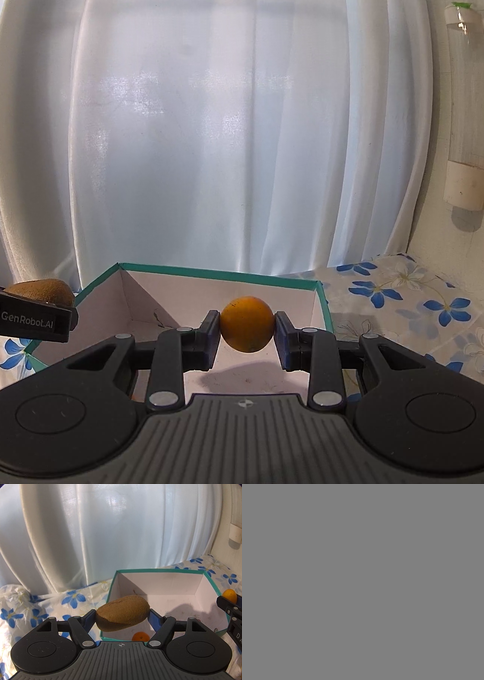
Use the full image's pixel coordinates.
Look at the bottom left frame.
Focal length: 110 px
| camera depth of the small orange fruit @ (141,636) (millimeters) | 243 |
| camera depth of the teal box @ (166,571) (millimeters) | 310 |
| camera depth of the brown fuzzy kiwi @ (123,613) (millimeters) | 120 |
| the brown fuzzy kiwi @ (123,613) estimated length (millimeters) | 66 |
